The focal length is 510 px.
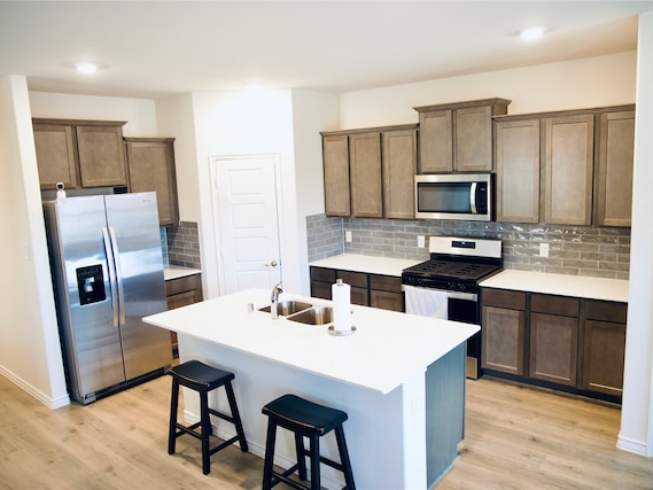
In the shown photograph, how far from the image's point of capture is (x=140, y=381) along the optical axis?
4733 millimetres

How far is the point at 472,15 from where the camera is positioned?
9.29 feet

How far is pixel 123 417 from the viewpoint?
4079 millimetres

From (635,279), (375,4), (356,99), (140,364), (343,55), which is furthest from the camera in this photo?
(356,99)

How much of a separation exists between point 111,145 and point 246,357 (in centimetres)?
277

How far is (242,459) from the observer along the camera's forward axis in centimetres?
337

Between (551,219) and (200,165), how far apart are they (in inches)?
133

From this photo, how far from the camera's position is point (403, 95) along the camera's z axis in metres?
5.23

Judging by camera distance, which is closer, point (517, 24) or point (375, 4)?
point (375, 4)

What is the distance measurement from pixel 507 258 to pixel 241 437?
2.85m

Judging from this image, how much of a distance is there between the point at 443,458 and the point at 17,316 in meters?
3.82

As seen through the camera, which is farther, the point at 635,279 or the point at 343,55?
the point at 343,55

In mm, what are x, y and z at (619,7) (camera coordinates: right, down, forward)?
(1603, -1302, 2758)

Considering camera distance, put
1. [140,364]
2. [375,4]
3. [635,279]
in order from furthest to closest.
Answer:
1. [140,364]
2. [635,279]
3. [375,4]

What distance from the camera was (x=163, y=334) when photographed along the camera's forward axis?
4808 millimetres

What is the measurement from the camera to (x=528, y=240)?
4.57m

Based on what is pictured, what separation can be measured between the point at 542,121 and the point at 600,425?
2.33 meters

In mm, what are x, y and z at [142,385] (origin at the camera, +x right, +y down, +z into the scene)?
(-1681, 1282, 4698)

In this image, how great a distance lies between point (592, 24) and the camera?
311 cm

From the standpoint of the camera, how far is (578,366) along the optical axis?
12.6 ft

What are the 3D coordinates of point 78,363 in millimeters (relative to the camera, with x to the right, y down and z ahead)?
(-2055, 980, 4263)

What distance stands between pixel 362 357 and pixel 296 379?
24.1 inches
